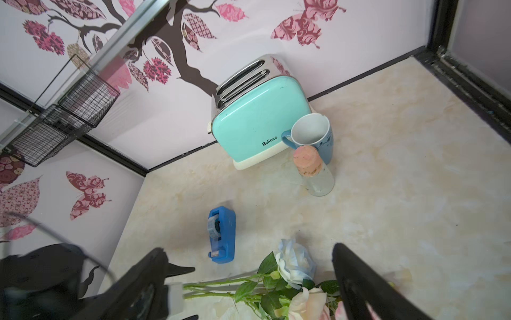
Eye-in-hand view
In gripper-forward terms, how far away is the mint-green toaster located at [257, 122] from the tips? 36.8cm.
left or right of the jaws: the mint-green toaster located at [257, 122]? Right.
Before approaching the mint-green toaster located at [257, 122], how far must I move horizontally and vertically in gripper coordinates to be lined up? 1.6cm to the right and 4.5cm down.
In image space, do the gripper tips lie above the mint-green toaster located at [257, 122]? No.
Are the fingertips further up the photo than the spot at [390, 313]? Yes.
